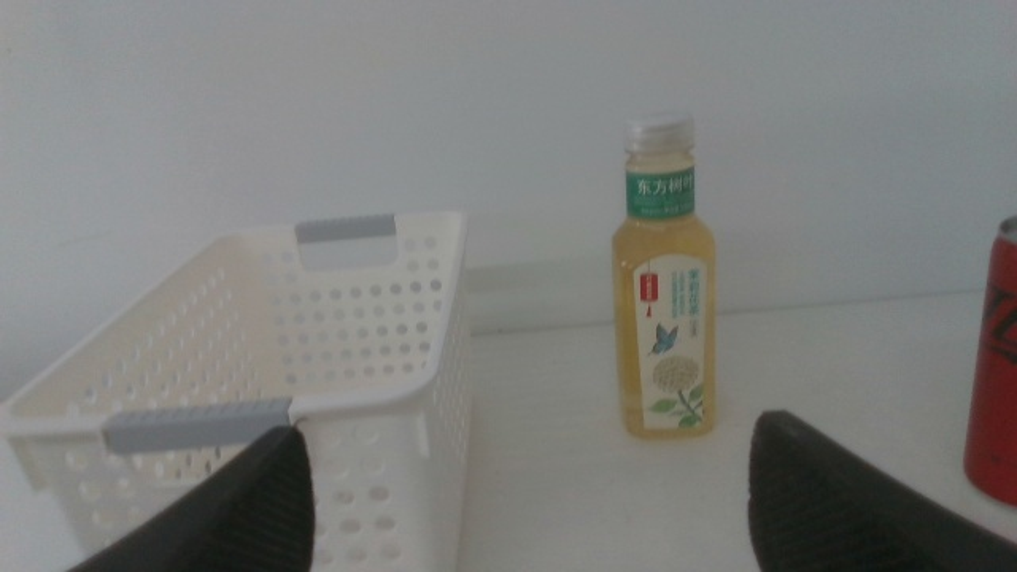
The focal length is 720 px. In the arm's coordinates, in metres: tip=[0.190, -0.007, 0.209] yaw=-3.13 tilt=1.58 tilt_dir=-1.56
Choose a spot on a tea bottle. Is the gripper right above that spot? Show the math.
Tea bottle: at (663, 286)
Going straight down, the gripper lands: below the image
Error right in the image ≈ 0.078 m
Error up in the image ≈ 0.282 m
Image right, in the arm's axes = (cos(yaw), sin(yaw)) = (cos(-3.13), sin(-3.13)) = (-1.000, -0.012)
Image up, in the arm's axes = (-sin(yaw), cos(yaw)) = (0.012, -1.000)
Move = error right * image right + error up * image up = 0.078 * (-1.000, -0.012) + 0.282 * (0.012, -1.000) = (-0.075, -0.283) m
Target = tip + move = (0.190, -0.007) + (-0.075, -0.283) = (0.115, -0.290) m
Length of the move = sqrt((-0.075)^2 + (-0.283)^2) = 0.293 m
Lined up (within 0.02 m)? 0.293 >= 0.02, so no
